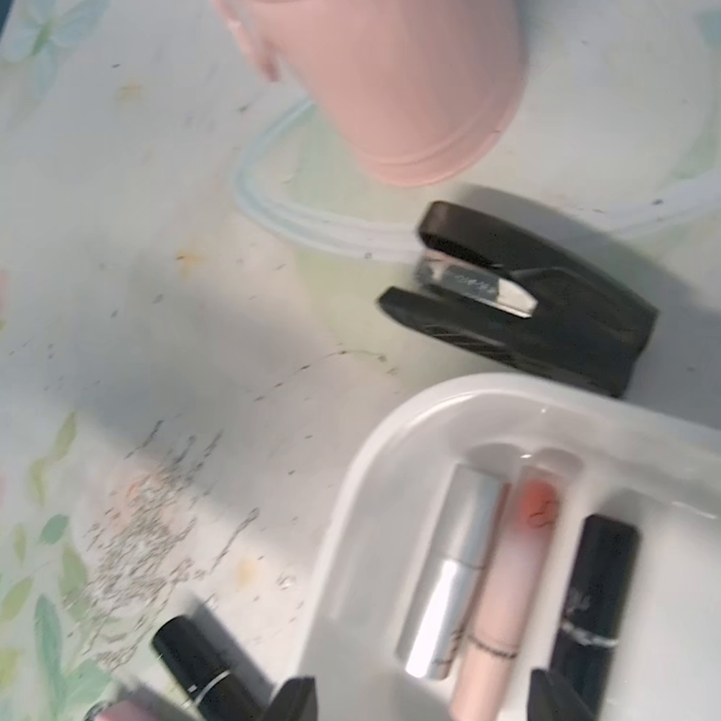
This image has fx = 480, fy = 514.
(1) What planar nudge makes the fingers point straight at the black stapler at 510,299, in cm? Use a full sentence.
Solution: The horizontal and vertical correction to target the black stapler at 510,299 is 3.7 centimeters to the right and 4.3 centimeters up.
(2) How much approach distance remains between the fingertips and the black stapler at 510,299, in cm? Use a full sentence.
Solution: Along where the gripper points, the separation between its tips and the black stapler at 510,299 is 11.9 centimeters.
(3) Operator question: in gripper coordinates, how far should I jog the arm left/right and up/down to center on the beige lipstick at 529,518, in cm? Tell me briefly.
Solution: Go 4.3 centimeters to the right and 2.3 centimeters down.
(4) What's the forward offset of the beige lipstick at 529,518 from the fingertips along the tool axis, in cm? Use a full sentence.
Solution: Measured along the approach axis, the fingertips are short of the beige lipstick at 529,518 by 8.2 centimeters.
